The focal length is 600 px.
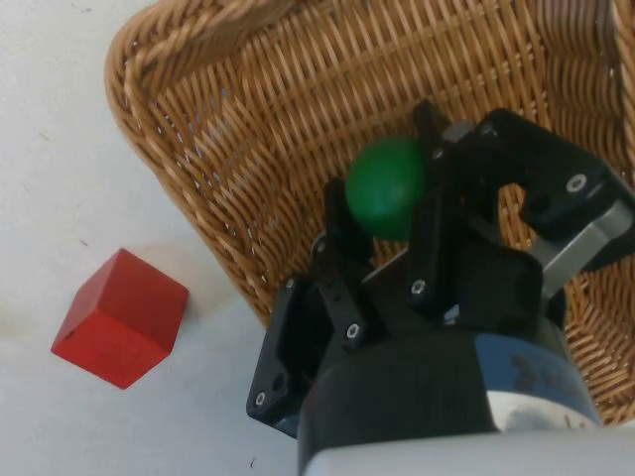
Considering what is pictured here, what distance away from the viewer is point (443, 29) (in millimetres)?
251

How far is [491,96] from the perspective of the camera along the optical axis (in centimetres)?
27.0

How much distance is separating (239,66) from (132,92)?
59mm

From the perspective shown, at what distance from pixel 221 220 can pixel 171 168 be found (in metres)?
0.035

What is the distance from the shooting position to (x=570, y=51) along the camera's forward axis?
23.9 centimetres

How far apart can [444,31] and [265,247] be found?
0.125 m

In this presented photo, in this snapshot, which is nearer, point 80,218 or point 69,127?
point 69,127

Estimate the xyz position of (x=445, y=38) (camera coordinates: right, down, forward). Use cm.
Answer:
(5.3, -8.8, 25.5)

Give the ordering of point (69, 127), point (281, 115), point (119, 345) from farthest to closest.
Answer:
point (119, 345) → point (69, 127) → point (281, 115)

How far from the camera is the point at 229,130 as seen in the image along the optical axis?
0.271 meters

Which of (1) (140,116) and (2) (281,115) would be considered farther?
(2) (281,115)

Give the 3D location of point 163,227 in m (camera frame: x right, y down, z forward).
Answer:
(-0.089, -0.012, 0.343)

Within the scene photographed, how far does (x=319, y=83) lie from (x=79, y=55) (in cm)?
11.2

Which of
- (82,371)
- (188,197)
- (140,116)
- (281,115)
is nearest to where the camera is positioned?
(140,116)

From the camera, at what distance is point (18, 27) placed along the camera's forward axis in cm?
27.1

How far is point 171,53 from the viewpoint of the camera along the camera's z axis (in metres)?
0.216

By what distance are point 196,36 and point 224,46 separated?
0.034 meters

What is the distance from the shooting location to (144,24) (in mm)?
208

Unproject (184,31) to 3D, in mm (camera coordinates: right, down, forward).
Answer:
(-46, -74, 207)

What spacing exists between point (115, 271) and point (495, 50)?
0.228m

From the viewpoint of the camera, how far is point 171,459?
19.70 inches

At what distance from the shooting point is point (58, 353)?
1.109 ft

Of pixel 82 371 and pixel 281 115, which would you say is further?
pixel 82 371
